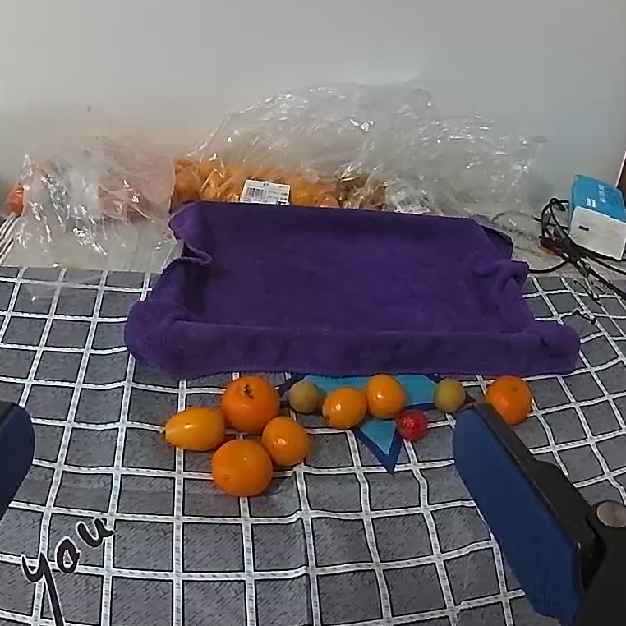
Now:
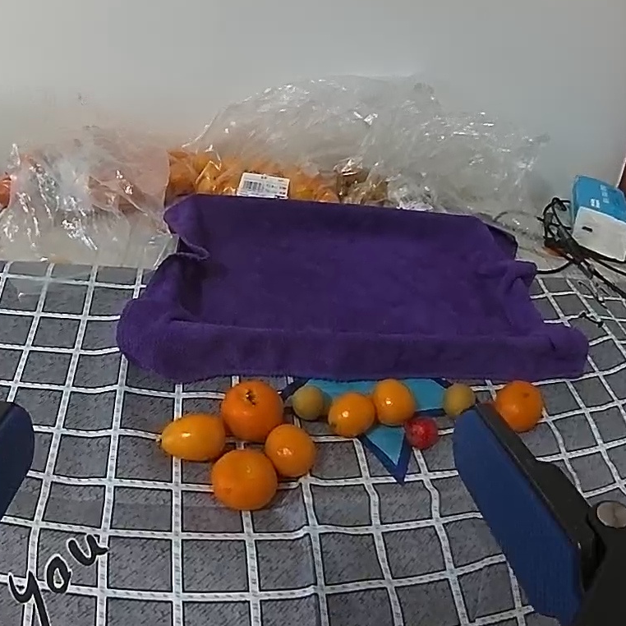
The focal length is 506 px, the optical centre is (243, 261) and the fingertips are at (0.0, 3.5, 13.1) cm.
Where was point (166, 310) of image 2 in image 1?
[170, 311]
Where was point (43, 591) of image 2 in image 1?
[54, 571]
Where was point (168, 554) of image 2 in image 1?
[169, 536]
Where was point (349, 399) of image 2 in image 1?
[342, 393]
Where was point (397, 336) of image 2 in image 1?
[394, 333]
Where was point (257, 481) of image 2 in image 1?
[253, 469]
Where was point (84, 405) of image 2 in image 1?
[94, 400]
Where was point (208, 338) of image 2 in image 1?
[210, 337]
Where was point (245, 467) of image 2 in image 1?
[242, 456]
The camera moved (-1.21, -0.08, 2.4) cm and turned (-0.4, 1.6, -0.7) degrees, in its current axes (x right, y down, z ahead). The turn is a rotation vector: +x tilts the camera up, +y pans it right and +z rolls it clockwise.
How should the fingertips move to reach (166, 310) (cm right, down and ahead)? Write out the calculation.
Match in image 1: (170, 311)
Lens distortion: small
Corrected for the turn = (170, 311) rotated by (0.4, -1.6, 0.7) degrees = (155, 307)
Shift in x = 155 - 166 = -11 px
Pixels from centre = 155 - 243 = -88 px
Depth = (focal length * move right - pixels from centre * move ahead) / shift = (506 * (-1.21) - (-88) * 2.4) / (-11) = (-612.26 - (-211.2)) / (-11) = -401.06 / (-11) = 36.5 cm
Right of the camera = (x - centre x) * depth / focal length = (166 - 243) * 36.5 / 506 = -5.6 cm
Down from the camera = (y - centre y) * depth / focal length = (310 - 261) * 36.5 / 506 = 3.5 cm
From the fingertips = (right, down, depth) - fingertips = (-5.6, 3.5, 36.5) - (0.0, 3.5, 13.1) = (-5.6, 0.0, 23.4) cm
Would closing now pinch that exact spot? no
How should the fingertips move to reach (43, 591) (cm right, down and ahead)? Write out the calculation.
Match in image 1: (54, 571)
Lens distortion: too large to triangulate
Depth ≈ 22.6 cm
Right of the camera ≈ -11.3 cm
Down from the camera ≈ 18.7 cm
From the fingertips = (right, down, depth) - fingertips = (-11.3, 18.7, 22.6) - (0.0, 3.5, 13.1) = (-11.3, 15.2, 9.5) cm
Would closing now pinch that exact spot? no
